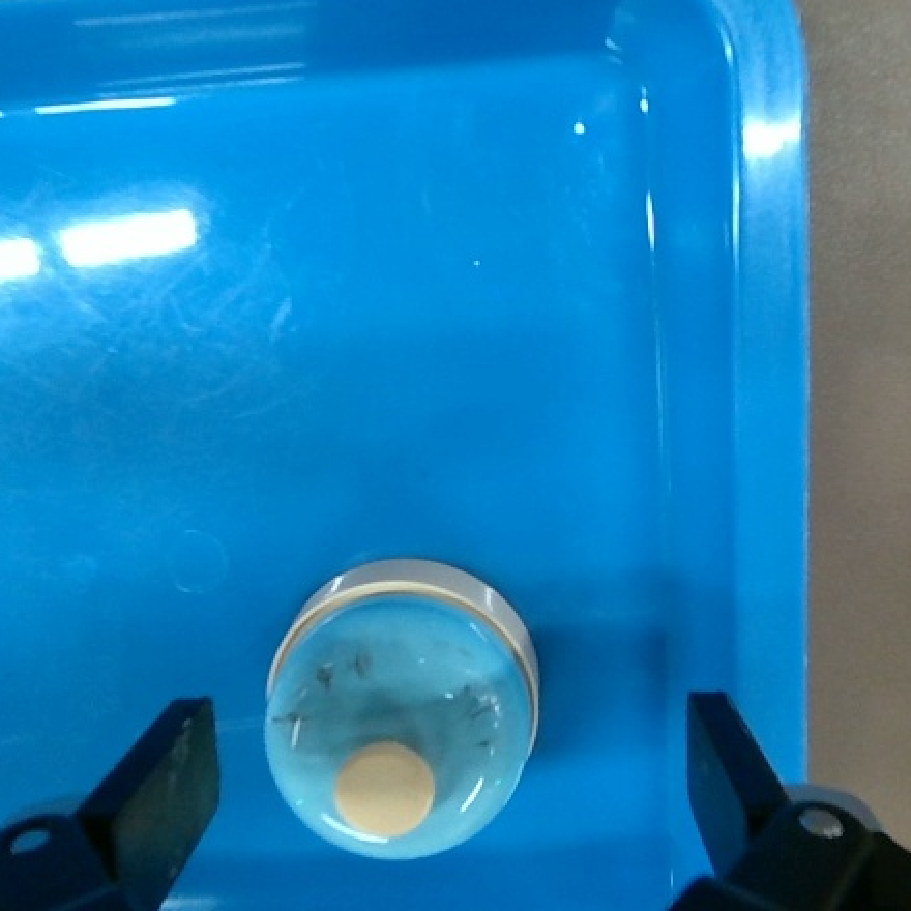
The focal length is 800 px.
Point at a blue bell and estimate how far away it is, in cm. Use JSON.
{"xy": [402, 702], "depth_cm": 16.2}
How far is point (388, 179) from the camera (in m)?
0.176
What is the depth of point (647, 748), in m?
0.199
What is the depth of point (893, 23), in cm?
17.0
